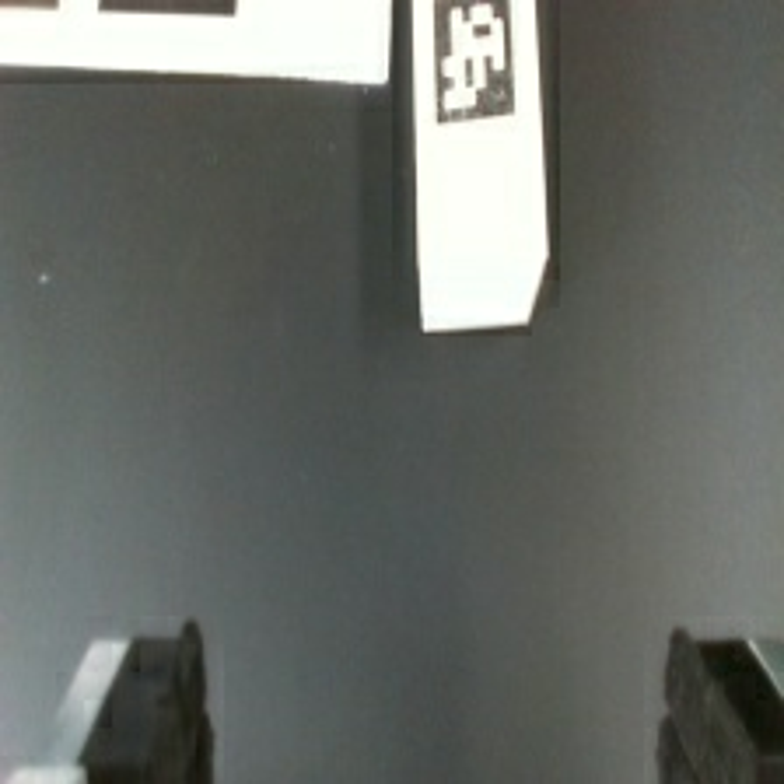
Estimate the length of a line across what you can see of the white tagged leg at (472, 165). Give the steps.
Physical size ≈ 3.1 cm
Edges: (418, 167), (548, 163)
Size in pixels = √((548 - 418)² + (167 - 163)²) = 130 px
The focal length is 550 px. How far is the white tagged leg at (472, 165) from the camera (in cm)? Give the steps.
Depth = focal length · physical size / size in pixels = 550 · 3.1 / 130 = 13.1 cm
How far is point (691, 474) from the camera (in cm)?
14.9
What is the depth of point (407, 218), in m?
0.165
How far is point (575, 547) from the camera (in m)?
0.149
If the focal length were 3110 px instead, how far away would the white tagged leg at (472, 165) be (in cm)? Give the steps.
Depth = focal length · physical size / size in pixels = 3110 · 3.1 / 130 = 74.2 cm
